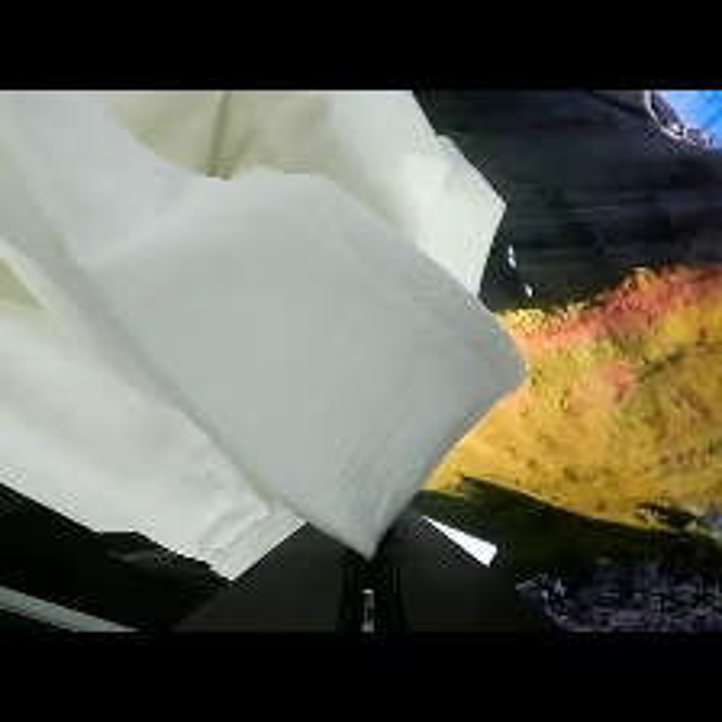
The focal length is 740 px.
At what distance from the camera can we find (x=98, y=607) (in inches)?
17.03

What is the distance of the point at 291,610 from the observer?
0.111m

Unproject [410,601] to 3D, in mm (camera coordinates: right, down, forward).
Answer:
(15, 33, 121)

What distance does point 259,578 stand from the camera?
12.2cm

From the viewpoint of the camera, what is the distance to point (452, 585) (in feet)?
0.399

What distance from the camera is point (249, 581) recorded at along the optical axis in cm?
12.1

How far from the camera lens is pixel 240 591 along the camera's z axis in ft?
0.387

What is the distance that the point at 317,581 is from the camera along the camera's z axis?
12.3cm

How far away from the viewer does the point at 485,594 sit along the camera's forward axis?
11.8 cm

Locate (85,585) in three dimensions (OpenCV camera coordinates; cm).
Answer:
(-13.5, 10.6, 42.5)

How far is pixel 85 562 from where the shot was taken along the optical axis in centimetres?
42.0
